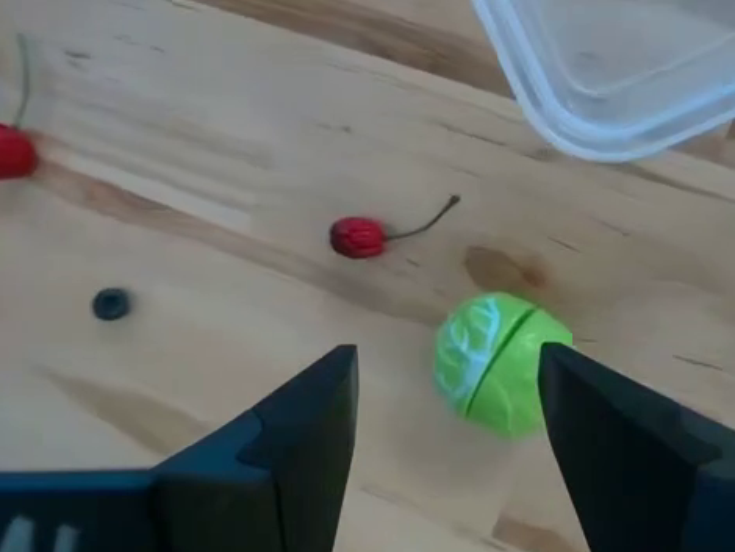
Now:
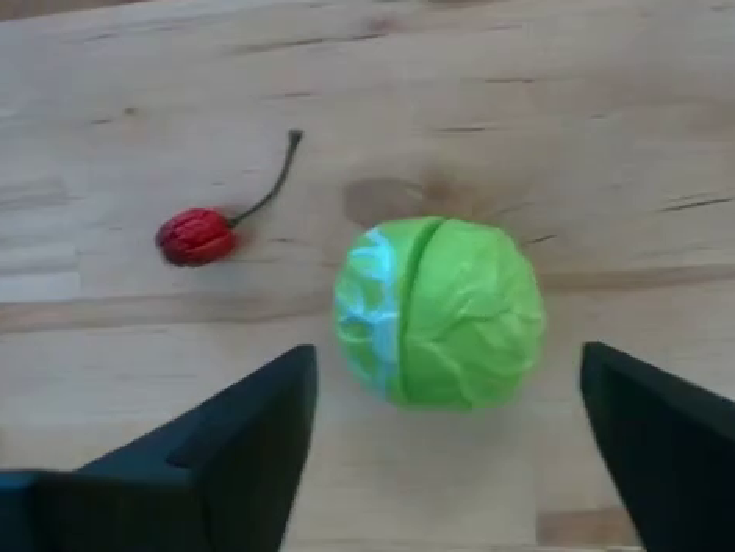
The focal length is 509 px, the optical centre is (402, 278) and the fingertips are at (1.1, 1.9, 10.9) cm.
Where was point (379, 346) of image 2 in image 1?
[468, 374]
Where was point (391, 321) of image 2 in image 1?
[483, 363]
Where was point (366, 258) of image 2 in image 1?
[482, 316]
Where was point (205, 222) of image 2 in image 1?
[372, 235]
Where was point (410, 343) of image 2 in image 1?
[487, 380]
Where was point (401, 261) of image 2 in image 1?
[504, 329]
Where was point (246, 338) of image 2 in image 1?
[353, 316]
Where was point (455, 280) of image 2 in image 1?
[532, 355]
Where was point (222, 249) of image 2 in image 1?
[372, 254]
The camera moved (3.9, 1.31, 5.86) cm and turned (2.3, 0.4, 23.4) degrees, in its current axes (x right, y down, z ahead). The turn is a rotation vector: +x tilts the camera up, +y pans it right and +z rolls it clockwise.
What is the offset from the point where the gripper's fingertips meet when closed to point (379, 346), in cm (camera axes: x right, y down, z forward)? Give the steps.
Match in image 1: (468, 374)
Lens distortion: small
With the camera's turn undone = (468, 374) rotated by (-2.3, -0.4, -23.4) degrees = (502, 361)
Shift in x = 502 − 379 = 123 px
Pixels from centre = 502 − 402 = 100 px
Depth = (focal length × move right − pixels from centre × move ahead) / shift = (509 × 3.9 − 100 × 5.86) / 123 = (1985.1 − 586) / 123 = 1399.1 / 123 = 11.4 cm
Right of the camera = (x − centre x) × depth / focal length = (379 − 402) × 11.4 / 509 = -0.5 cm
Down from the camera = (y − centre y) × depth / focal length = (346 − 278) × 11.4 / 509 = 1.5 cm
From the fingertips = (right, down, depth) − fingertips = (-0.5, 1.5, 11.4) − (1.1, 1.9, 10.9) = (-1.6, -0.4, 0.5) cm
Between the fingers? maybe
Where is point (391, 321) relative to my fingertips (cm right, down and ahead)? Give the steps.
Match in image 1: (483, 363)
Lens distortion: small
With the camera's turn undone = (483, 363) rotated by (-2.3, -0.4, -23.4) degrees = (511, 345)
Shift in x = 511 − 391 = 120 px
Pixels from centre = 511 − 402 = 109 px
Depth = (focal length × move right − pixels from centre × move ahead) / shift = (509 × 3.9 − 109 × 5.86) / 120 = (1985.1 − 638.74) / 120 = 1346.36 / 120 = 11.2 cm
Right of the camera = (x − centre x) × depth / focal length = (391 − 402) × 11.2 / 509 = -0.2 cm
Down from the camera = (y − centre y) × depth / focal length = (321 − 278) × 11.2 / 509 = 0.9 cm
From the fingertips = (right, down, depth) − fingertips = (-0.2, 0.9, 11.2) − (1.1, 1.9, 10.9) = (-1.3, -1.0, 0.3) cm
Between the fingers? maybe
